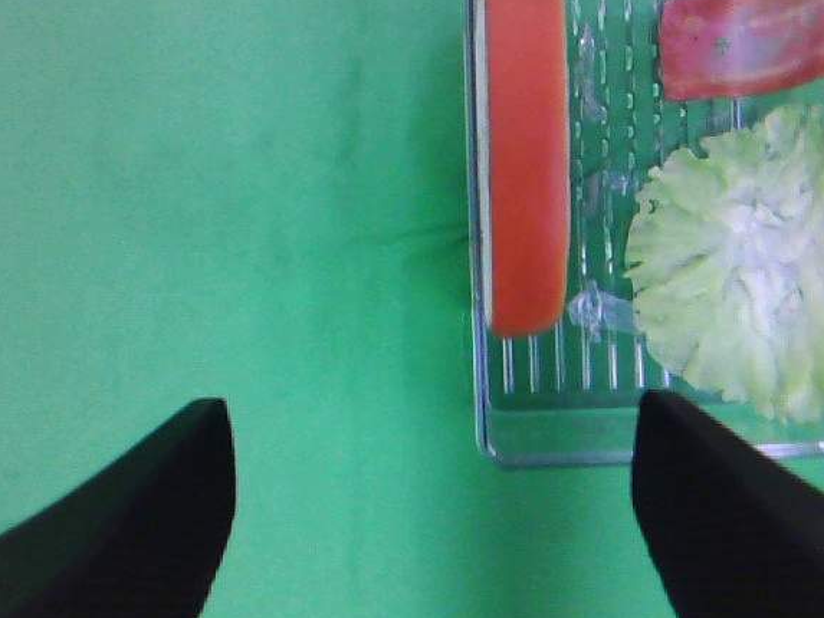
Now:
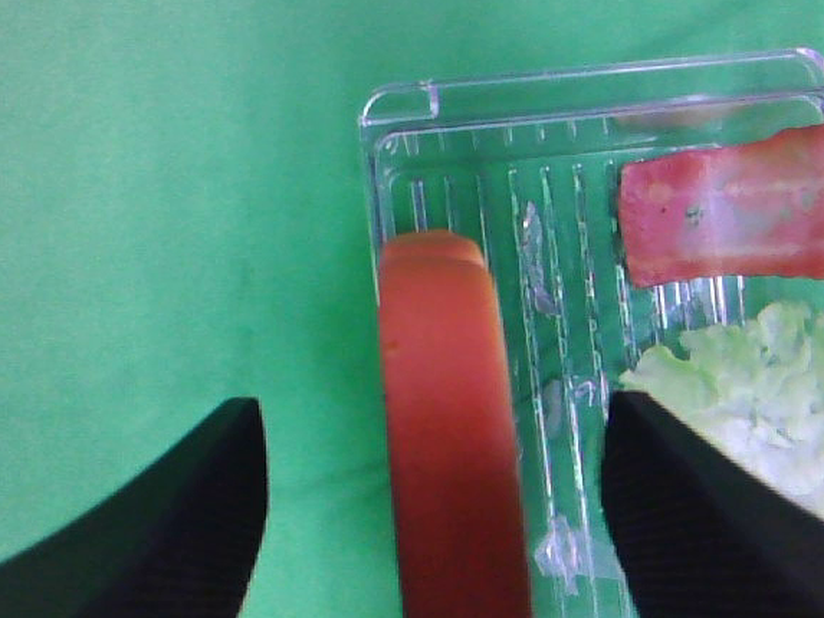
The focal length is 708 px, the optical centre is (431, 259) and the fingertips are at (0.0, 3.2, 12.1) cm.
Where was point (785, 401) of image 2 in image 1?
[781, 187]
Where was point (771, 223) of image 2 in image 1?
[781, 45]
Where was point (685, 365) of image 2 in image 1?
[702, 163]
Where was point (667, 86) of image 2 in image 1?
out of view
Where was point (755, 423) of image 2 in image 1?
[756, 208]
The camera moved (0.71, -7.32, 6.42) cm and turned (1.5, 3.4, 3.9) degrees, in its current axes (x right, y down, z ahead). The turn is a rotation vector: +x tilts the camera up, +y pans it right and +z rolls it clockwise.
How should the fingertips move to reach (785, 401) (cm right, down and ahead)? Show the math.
Same point in image 1: (781, 187)
Lens distortion: small
Corrected for the turn = (781, 187) rotated by (-1.5, -3.4, -3.9) degrees = (724, 186)
Disparity in y = 186 - 401 = -215 px
Pixels from centre = 186 - 259 = -73 px
Depth = (focal length × move down - pixels from centre × move ahead) / disparity = (708 × (-7.32) - (-73) × 6.42) / (-215) = (-5182.56 - (-468.66)) / (-215) = -4713.9 / (-215) = 21.9 cm
Right of the camera ≈ 10.8 cm
Down from the camera ≈ 4.4 cm
From the fingertips = (right, down, depth) - fingertips = (10.8, 4.4, 21.9) - (0.0, 3.2, 12.1) = (10.8, 1.2, 9.8) cm
Between the fingers? no
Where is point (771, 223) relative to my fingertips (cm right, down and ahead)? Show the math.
Same point in image 1: (781, 45)
Lens distortion: small
Corrected for the turn = (781, 45) rotated by (-1.5, -3.4, -3.9) degrees = (714, 49)
Disparity in y = 49 - 223 = -174 px
Pixels from centre = 49 - 259 = -210 px
Depth = (focal length × move down - pixels from centre × move ahead) / disparity = (708 × (-7.32) - (-210) × 6.42) / (-174) = (-5182.56 - (-1348.2)) / (-174) = -3834.36 / (-174) = 22.0 cm
Right of the camera ≈ 10.4 cm
Down from the camera ≈ -1.1 cm
From the fingertips = (right, down, depth) - fingertips = (10.4, -1.1, 22.0) - (0.0, 3.2, 12.1) = (10.4, -4.3, 9.9) cm
Between the fingers? no
